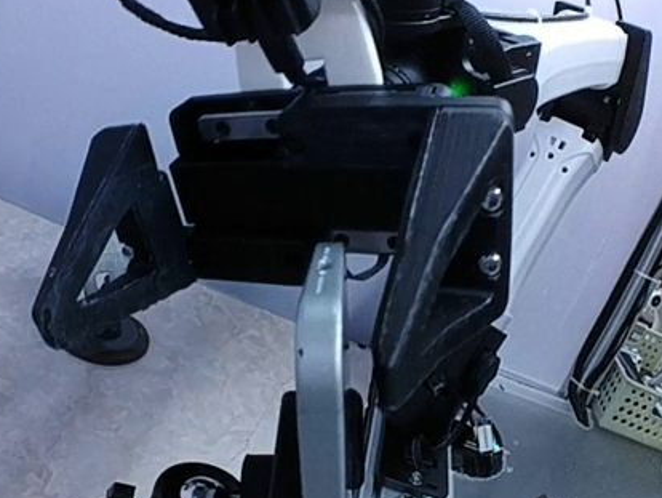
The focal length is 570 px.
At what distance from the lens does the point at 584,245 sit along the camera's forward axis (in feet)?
2.263

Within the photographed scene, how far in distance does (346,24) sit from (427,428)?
43.4 cm

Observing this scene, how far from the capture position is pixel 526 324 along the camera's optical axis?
73.3 centimetres

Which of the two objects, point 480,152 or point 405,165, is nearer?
point 480,152

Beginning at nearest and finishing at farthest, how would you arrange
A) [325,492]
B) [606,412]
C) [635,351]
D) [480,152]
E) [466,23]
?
[325,492]
[480,152]
[466,23]
[606,412]
[635,351]

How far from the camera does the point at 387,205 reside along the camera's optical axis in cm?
17.8

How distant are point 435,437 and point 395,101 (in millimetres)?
428

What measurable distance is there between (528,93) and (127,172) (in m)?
0.202

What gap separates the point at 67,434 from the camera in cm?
38.7

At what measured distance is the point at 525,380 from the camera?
0.739 m

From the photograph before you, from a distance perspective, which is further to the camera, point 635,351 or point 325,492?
point 635,351

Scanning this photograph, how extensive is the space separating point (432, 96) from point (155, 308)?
20.05 inches

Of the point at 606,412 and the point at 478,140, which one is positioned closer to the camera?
the point at 478,140

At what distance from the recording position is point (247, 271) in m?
0.202

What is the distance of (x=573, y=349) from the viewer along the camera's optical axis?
73.2cm

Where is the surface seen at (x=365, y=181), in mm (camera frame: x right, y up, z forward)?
(11, 21, 177)

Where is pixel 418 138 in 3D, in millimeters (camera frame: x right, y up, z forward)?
(26, 32, 162)

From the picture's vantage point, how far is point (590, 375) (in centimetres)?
71.2

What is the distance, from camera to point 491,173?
13.8 cm

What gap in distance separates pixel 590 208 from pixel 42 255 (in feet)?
2.238

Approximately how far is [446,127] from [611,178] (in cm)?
61.6

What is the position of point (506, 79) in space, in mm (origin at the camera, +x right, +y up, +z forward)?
(85, 82, 257)

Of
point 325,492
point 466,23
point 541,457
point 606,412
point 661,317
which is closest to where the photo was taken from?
point 325,492
